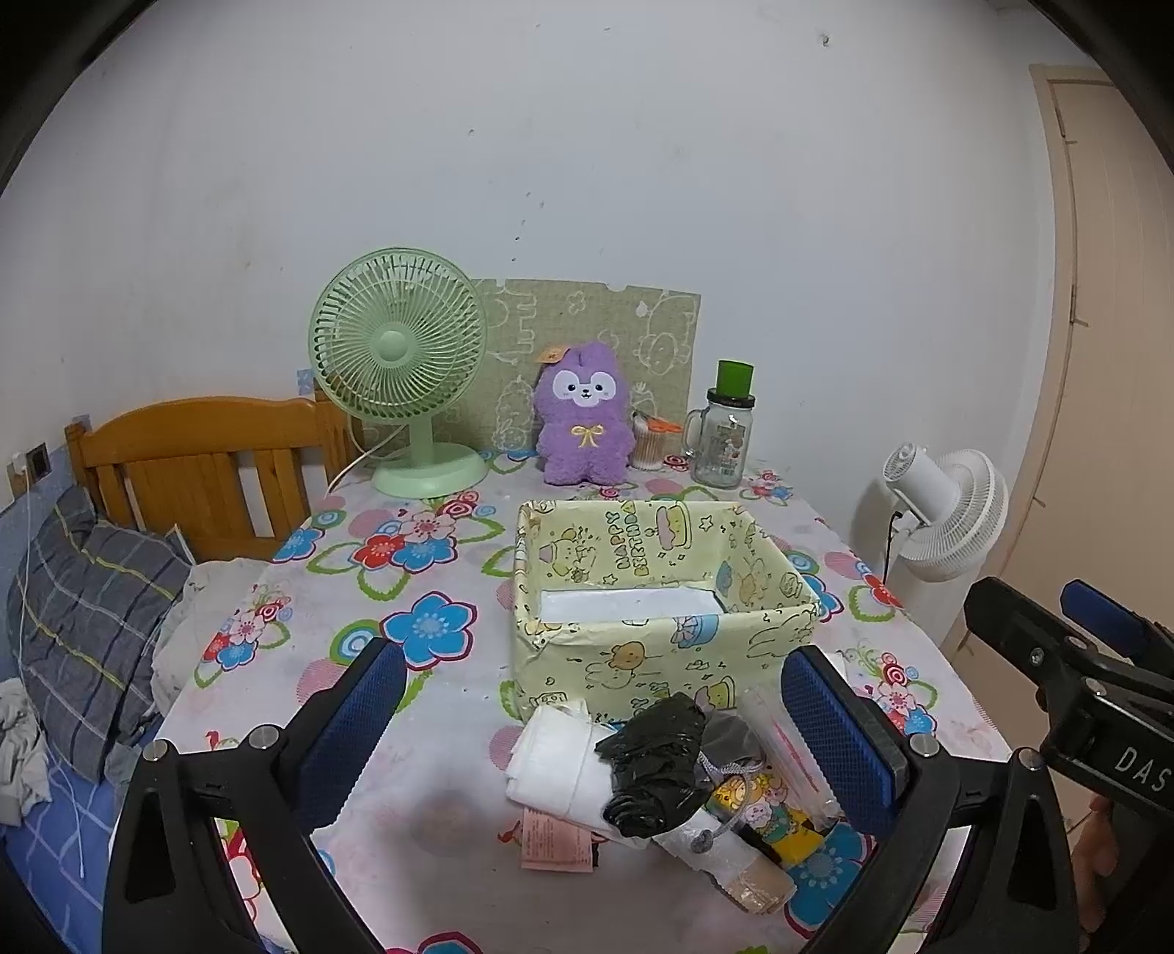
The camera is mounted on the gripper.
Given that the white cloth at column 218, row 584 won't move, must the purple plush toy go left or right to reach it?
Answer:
left
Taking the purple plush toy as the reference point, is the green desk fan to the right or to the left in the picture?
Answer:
left
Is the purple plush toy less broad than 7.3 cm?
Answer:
no
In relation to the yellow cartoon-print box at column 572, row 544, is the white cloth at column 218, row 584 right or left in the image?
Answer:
left
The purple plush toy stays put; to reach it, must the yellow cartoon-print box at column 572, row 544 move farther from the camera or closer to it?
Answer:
farther
